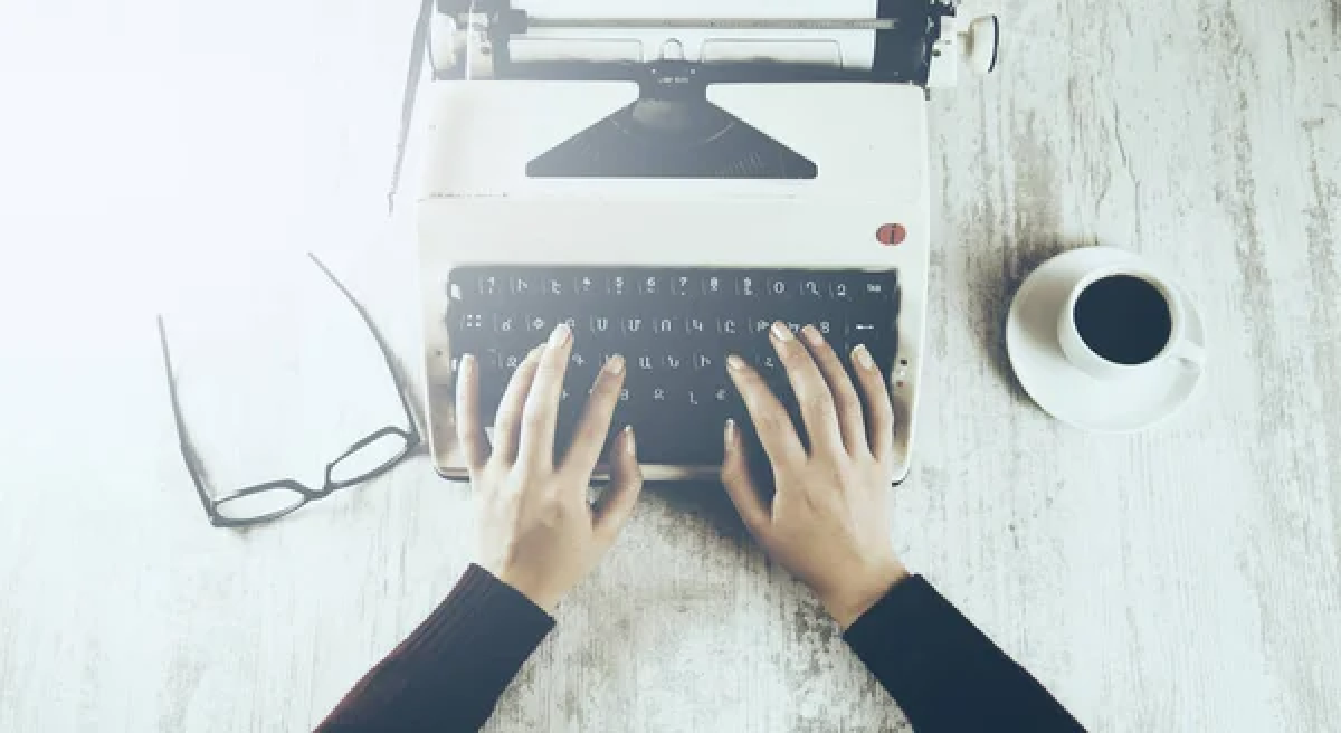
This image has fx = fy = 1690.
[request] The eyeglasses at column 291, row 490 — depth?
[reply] 102 cm from the camera.
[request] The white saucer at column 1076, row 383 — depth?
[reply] 100 cm from the camera.
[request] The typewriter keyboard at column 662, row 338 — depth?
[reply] 95 cm from the camera.
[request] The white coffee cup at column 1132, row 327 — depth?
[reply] 96 cm from the camera.
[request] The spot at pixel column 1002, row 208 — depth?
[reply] 105 cm from the camera.
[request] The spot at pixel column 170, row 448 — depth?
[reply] 104 cm from the camera.
